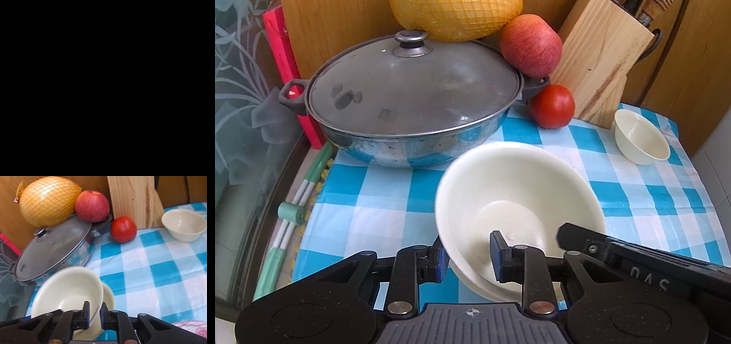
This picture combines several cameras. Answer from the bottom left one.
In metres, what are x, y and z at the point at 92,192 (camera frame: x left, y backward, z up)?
(0.023, -0.271, 0.160)

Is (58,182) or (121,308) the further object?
(58,182)

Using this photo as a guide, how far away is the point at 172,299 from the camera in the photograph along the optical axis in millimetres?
186

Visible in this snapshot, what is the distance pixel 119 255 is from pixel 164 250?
0.11 m

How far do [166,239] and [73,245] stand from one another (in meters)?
0.22

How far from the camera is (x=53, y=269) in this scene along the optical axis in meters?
0.24

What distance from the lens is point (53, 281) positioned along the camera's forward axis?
172mm

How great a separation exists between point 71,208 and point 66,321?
0.29 metres

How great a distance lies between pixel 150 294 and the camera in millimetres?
210

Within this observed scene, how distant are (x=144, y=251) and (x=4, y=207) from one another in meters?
0.52

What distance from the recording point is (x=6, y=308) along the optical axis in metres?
0.53

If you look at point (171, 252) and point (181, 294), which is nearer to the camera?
point (181, 294)

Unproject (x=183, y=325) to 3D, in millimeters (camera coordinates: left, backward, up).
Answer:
(-116, -138, -88)

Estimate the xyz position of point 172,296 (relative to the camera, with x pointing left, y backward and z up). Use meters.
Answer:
(-0.118, -0.190, -0.058)

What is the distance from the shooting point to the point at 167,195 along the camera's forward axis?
1.125ft

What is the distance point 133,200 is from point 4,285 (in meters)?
0.73

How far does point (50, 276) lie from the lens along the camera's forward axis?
0.811 ft

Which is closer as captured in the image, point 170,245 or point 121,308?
point 121,308

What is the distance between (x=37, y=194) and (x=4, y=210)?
0.29m

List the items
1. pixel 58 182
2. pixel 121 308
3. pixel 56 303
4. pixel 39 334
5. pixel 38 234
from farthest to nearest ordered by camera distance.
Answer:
pixel 38 234 > pixel 58 182 > pixel 121 308 > pixel 56 303 > pixel 39 334

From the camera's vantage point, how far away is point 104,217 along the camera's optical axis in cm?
28.8

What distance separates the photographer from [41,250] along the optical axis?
10.88 inches

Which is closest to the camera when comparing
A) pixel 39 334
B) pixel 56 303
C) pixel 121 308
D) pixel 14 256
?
pixel 39 334
